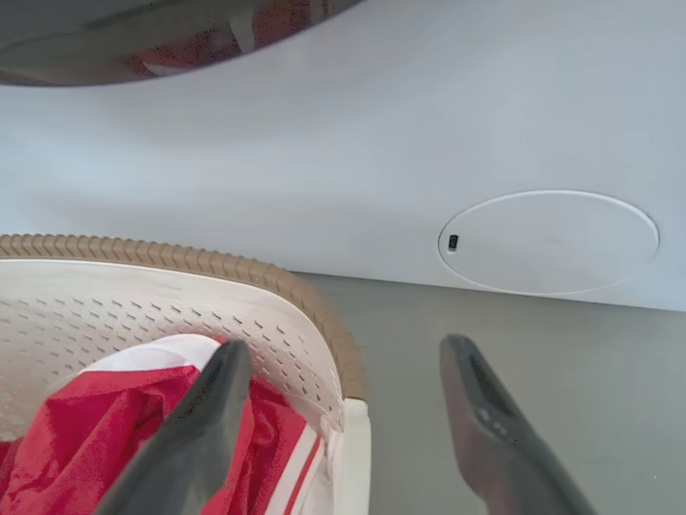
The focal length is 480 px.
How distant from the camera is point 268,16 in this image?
0.143 metres

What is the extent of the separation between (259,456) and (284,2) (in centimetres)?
21.5

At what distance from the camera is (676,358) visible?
0.315 m

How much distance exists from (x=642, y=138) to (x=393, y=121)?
0.108 metres

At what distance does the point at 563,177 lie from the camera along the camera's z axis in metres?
0.239

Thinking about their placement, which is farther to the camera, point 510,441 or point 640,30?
point 640,30

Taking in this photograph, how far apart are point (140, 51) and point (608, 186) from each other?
221 mm

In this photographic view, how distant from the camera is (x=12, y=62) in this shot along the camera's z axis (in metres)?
0.182

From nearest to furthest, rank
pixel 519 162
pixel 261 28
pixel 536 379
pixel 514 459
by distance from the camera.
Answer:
pixel 514 459 → pixel 261 28 → pixel 519 162 → pixel 536 379

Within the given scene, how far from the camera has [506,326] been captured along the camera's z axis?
0.342 metres

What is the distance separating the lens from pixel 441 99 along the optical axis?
0.669 feet

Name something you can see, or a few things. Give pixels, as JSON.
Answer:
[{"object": "round cover", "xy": [548, 241]}]

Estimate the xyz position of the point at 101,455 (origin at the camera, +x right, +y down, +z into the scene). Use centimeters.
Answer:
(-13.0, 10.6, 24.5)

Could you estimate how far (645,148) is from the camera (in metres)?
0.210

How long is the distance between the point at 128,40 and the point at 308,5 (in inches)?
2.74

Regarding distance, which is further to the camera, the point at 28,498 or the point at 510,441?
the point at 28,498

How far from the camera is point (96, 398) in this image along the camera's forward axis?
0.833 feet

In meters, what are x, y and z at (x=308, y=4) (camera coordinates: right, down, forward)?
(-0.010, -0.072, 0.136)
